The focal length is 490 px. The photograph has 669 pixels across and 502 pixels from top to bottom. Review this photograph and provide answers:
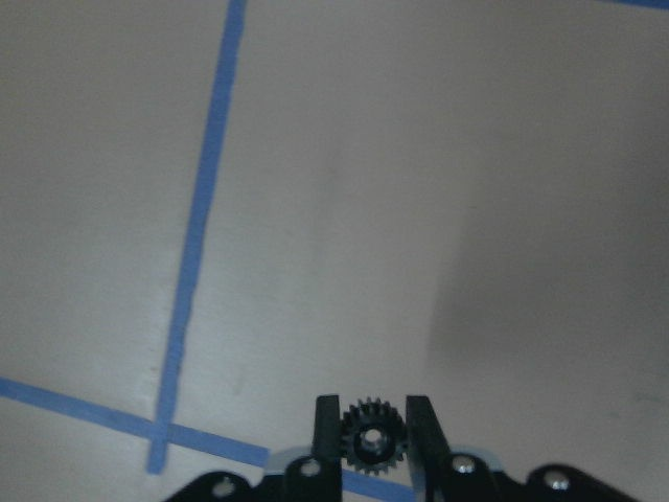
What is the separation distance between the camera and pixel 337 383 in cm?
22.8

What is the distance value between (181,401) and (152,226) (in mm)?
87

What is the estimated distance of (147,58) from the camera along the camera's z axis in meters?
0.238

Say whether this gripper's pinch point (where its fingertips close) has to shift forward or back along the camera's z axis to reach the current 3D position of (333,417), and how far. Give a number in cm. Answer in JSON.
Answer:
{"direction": "back", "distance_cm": 1.8}

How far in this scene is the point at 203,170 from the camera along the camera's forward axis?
235 mm

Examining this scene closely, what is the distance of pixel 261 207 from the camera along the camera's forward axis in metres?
0.232

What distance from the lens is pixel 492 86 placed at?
0.710ft

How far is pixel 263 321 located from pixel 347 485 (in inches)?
3.40

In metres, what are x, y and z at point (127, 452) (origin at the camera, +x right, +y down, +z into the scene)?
(-0.105, 0.101, 0.243)

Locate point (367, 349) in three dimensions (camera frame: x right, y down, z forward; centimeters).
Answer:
(1.4, 4.6, 22.6)

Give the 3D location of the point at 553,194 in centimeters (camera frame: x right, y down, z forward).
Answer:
(9.5, -2.5, 21.4)

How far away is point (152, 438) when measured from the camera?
0.790 feet

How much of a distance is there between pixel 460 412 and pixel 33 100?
26.0 centimetres

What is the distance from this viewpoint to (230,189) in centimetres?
23.3

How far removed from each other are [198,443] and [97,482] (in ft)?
0.193

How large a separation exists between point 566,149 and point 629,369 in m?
0.100

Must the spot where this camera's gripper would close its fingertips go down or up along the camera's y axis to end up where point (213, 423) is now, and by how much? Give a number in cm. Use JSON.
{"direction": "down", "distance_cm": 2.6}

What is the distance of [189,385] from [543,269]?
175 mm

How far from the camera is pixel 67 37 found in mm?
244

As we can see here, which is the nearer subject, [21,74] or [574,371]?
[574,371]

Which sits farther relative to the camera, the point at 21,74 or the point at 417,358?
the point at 21,74

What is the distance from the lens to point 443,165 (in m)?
0.220

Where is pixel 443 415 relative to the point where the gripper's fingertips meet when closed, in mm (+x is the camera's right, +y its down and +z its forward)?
(37, 18, 62)

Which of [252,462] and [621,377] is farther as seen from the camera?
[252,462]

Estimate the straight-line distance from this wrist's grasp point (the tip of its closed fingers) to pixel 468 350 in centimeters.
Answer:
7.8
